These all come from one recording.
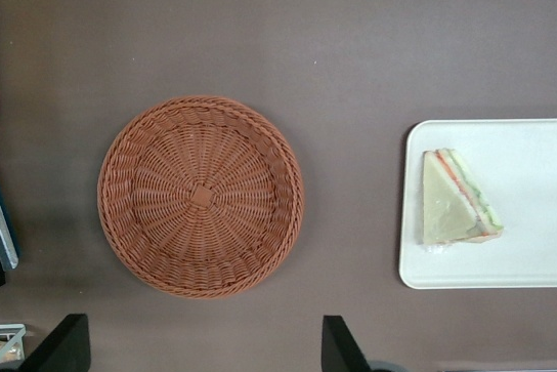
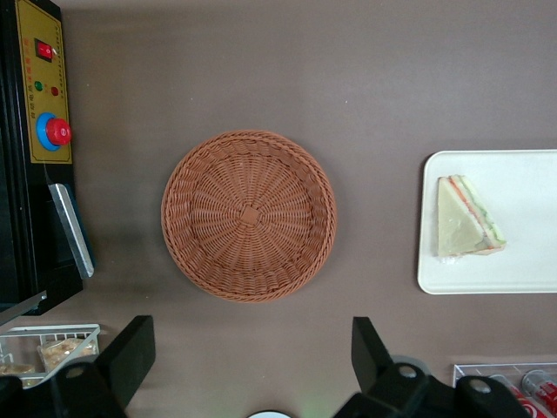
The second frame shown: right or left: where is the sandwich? Right.
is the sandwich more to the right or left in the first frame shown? Right.
